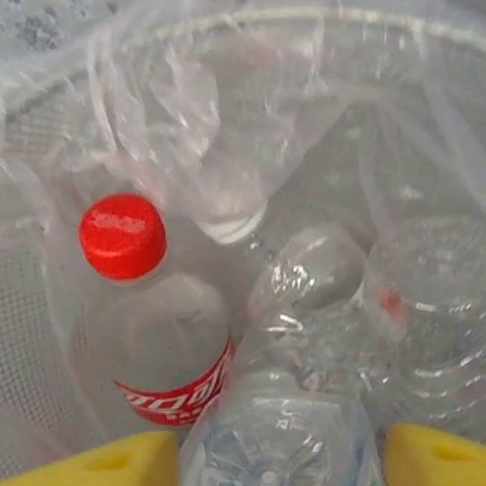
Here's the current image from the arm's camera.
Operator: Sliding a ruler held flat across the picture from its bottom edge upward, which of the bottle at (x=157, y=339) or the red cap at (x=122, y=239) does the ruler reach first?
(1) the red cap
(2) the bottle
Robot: 2
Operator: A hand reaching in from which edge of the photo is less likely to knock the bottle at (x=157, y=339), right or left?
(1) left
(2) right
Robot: 2
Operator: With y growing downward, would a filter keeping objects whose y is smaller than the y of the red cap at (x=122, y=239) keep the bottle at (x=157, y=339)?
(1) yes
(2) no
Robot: 2
